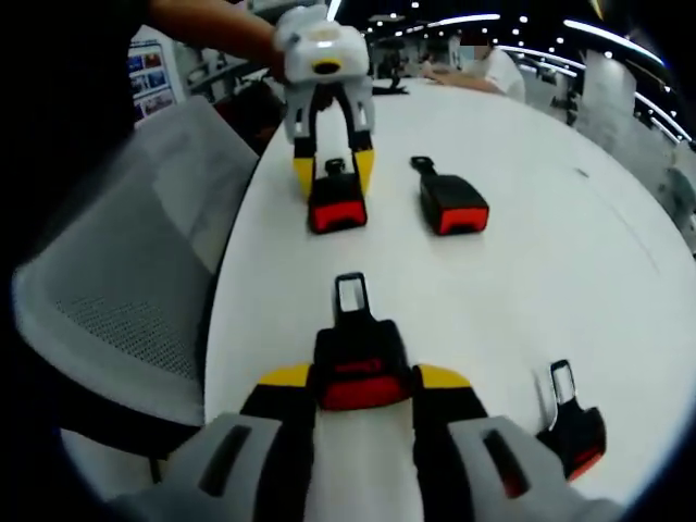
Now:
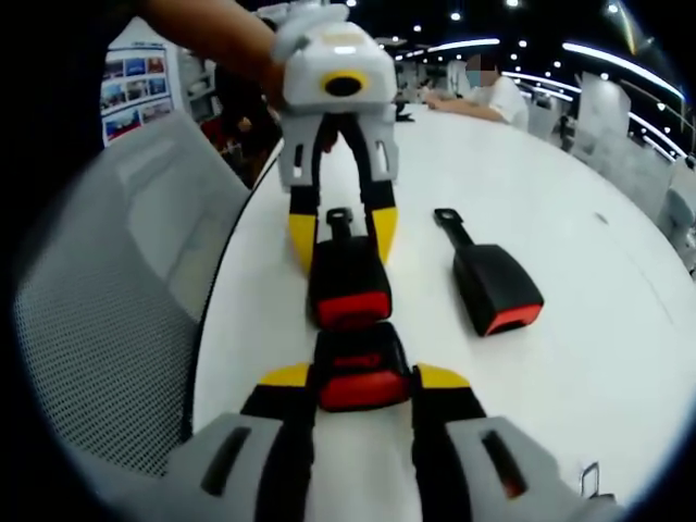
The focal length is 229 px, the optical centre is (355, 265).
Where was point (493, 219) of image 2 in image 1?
[464, 164]
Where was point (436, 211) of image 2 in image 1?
[412, 158]
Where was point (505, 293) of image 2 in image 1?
[452, 198]
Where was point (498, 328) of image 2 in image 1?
[451, 229]
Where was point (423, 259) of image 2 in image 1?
[397, 190]
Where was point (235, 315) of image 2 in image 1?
[252, 237]
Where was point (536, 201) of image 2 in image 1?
[512, 154]
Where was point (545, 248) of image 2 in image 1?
[512, 186]
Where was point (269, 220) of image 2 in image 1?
[277, 175]
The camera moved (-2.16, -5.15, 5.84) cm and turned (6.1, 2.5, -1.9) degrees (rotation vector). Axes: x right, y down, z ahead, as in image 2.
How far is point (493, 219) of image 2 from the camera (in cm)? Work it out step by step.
Match in image 1: (464, 164)
Lens distortion: too large to triangulate
Estimated depth: about 24.0 cm
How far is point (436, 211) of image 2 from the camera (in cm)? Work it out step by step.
Match in image 1: (412, 158)
Lens distortion: too large to triangulate
Estimated depth: about 24.2 cm
